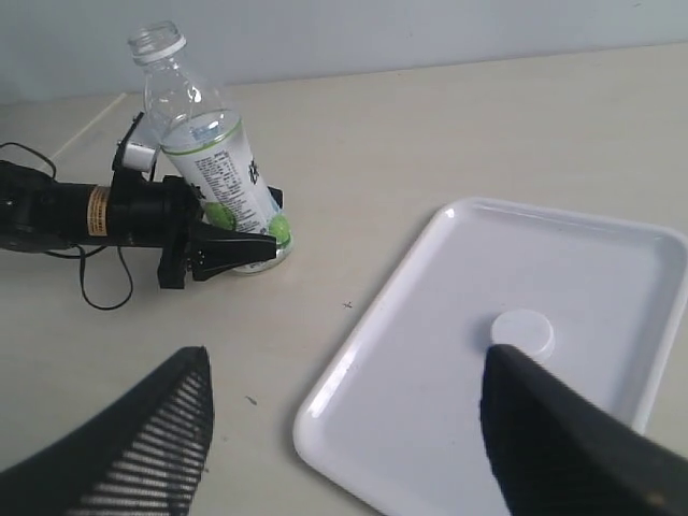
Question: Is the spot at (555, 345) nearer to the point the photo was taken from than the spot at (318, 367)? True or false?
Answer: True.

Question: If I'm looking through this camera, how far away is the fine print block @ (216, 166)?
Answer: Approx. 16.2 inches.

Question: The spot at (284, 97): how much farther than the spot at (584, 195)?
Answer: Approx. 12.3 inches.

Question: Less than 7.6 inches from the camera: is that where the spot at (586, 159) is? True or false?
Answer: False.

Question: Distance of the fine print block @ (216, 166) relative to the spot at (318, 367)?
Answer: Approx. 6.9 inches.

Question: Give the depth of the spot at (125, 403) relative to the camera.
Answer: Approx. 3.6 inches.

